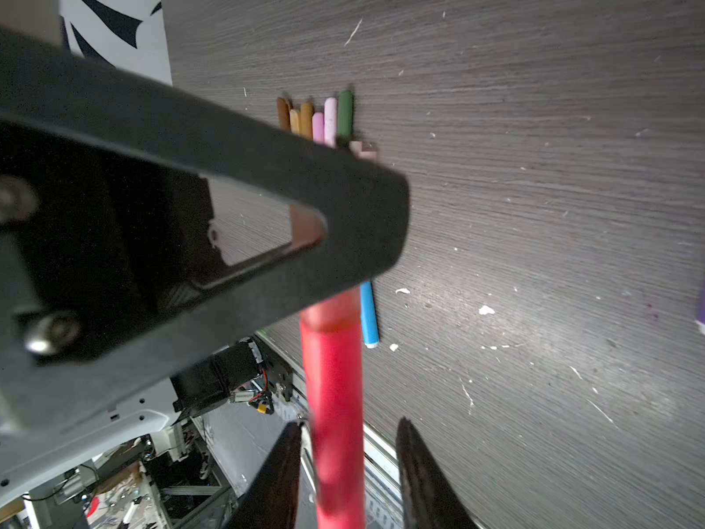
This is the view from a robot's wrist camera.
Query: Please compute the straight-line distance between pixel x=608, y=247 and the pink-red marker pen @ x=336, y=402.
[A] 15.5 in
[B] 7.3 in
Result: B
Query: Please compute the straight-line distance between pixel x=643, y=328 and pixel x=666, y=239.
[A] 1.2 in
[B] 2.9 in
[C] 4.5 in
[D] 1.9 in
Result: D
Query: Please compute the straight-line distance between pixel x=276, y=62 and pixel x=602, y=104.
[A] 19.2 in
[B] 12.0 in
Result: B
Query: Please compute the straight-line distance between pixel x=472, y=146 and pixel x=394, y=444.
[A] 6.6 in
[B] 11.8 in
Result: B
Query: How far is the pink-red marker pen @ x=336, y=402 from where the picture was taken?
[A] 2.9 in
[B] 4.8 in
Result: A
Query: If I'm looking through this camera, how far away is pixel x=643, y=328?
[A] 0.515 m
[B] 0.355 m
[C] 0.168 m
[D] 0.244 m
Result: C
